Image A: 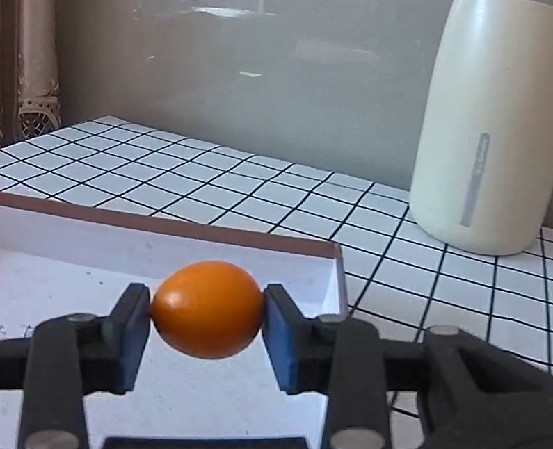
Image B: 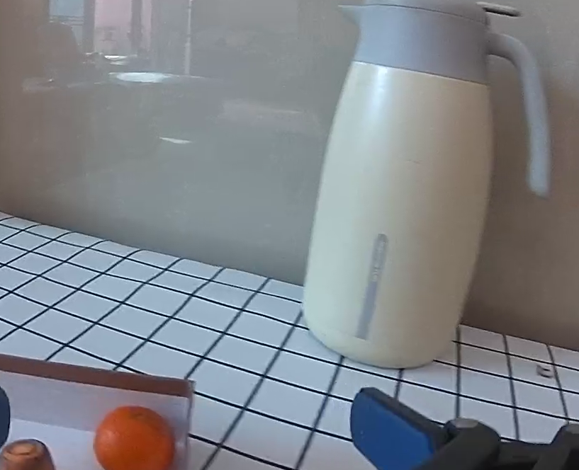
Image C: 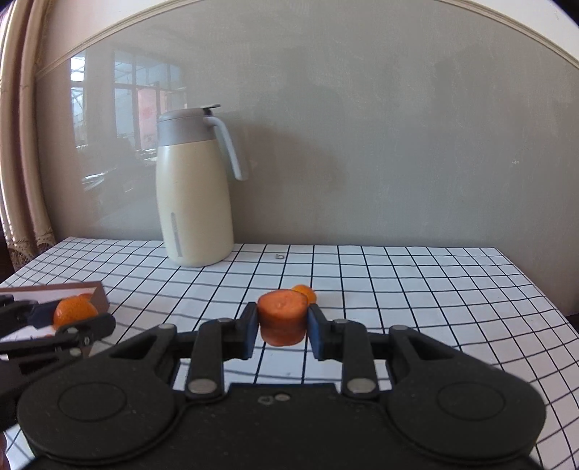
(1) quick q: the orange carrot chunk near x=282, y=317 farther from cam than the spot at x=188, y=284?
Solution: no
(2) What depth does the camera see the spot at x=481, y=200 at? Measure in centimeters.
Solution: 47.0 cm
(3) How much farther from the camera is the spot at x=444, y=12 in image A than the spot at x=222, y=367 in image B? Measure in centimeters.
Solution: 12.3 cm
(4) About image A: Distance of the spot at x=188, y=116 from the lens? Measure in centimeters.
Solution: 67.0 cm
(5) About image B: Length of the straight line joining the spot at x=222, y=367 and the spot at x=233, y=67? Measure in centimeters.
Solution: 29.5 cm
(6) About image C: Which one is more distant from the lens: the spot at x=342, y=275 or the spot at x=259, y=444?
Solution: the spot at x=342, y=275
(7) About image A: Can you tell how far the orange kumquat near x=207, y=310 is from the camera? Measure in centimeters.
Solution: 13.2 cm
